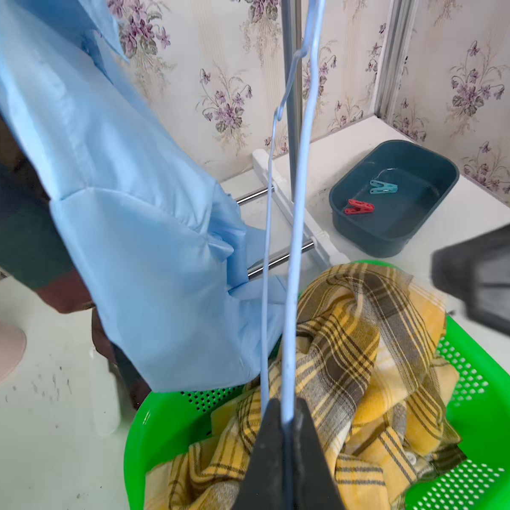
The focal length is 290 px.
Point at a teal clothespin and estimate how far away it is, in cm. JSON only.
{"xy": [379, 186], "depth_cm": 59.9}
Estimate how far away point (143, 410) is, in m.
0.301
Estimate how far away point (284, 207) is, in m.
0.564
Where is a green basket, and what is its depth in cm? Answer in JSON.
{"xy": [493, 417], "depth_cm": 30.9}
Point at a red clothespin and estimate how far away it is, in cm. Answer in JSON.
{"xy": [362, 208], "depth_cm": 55.7}
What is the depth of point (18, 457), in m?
0.367
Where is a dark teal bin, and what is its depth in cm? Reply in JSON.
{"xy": [399, 162], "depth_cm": 61.4}
